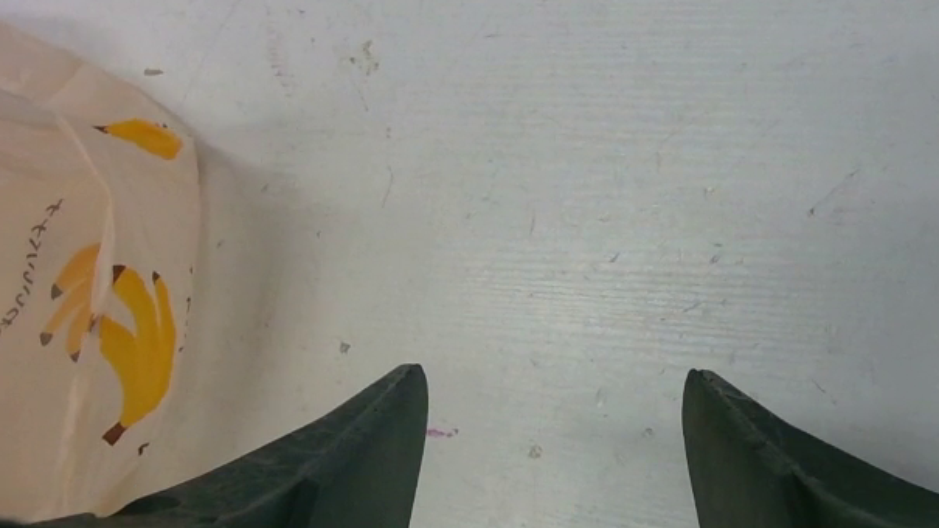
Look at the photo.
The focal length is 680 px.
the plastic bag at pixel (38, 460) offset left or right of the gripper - 183mm left
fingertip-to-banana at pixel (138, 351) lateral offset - 155mm left
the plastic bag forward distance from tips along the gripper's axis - 26mm
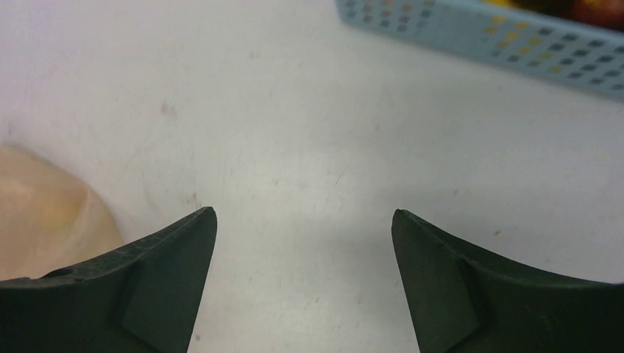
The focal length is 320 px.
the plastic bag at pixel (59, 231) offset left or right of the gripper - 234mm left
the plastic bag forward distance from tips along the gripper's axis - 70mm
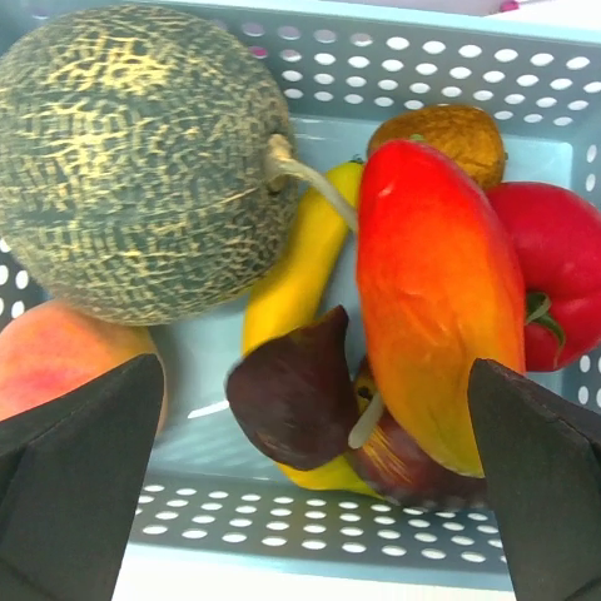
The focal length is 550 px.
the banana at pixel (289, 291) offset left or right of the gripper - 12mm left
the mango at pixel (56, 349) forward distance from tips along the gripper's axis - 38mm
